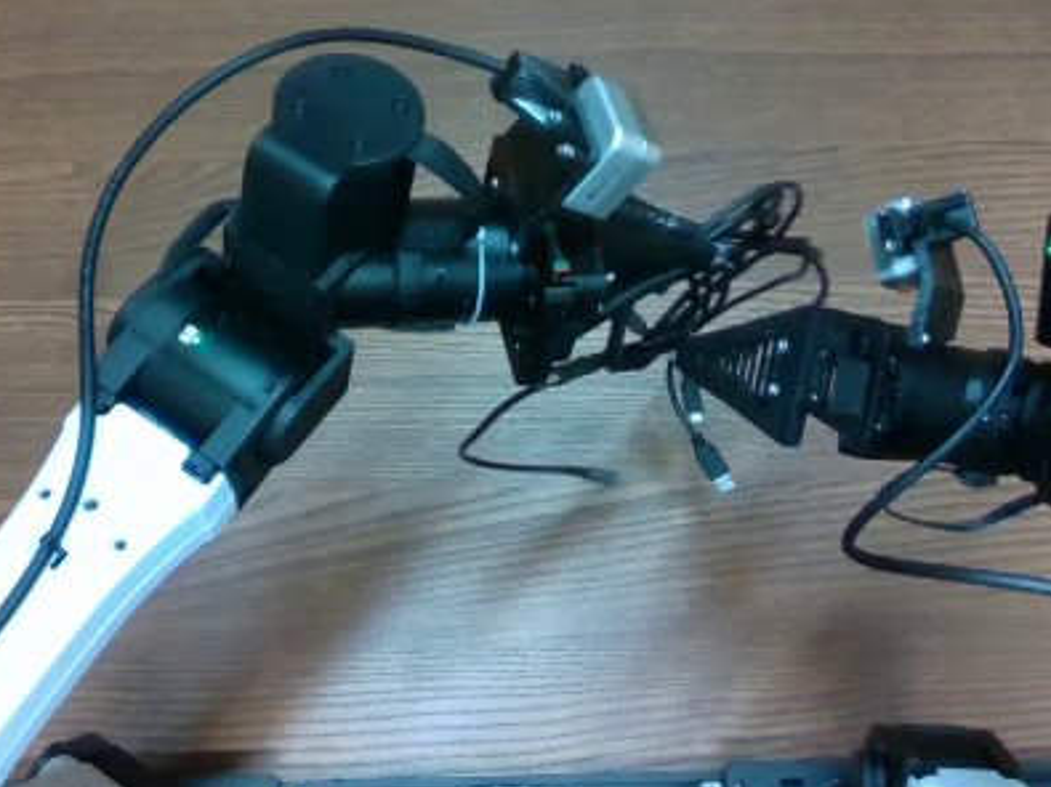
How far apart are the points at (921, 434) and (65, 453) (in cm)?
38.5
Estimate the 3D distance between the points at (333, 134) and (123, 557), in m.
0.17
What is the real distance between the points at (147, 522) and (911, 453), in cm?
36.3
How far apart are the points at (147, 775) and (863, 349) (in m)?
0.47
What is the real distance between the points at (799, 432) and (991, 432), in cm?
8.5
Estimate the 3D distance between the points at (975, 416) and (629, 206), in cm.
18.5
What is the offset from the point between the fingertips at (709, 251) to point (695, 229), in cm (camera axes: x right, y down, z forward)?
-0.8, -0.9, -0.8
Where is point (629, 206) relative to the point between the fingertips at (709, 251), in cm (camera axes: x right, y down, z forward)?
-4.1, -1.9, -2.4
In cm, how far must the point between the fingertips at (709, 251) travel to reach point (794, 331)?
5.4
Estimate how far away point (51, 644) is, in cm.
41.9
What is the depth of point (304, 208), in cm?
43.4
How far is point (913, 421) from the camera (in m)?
0.57
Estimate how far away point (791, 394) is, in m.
0.57
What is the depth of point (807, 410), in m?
0.56
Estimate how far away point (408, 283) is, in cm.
51.0
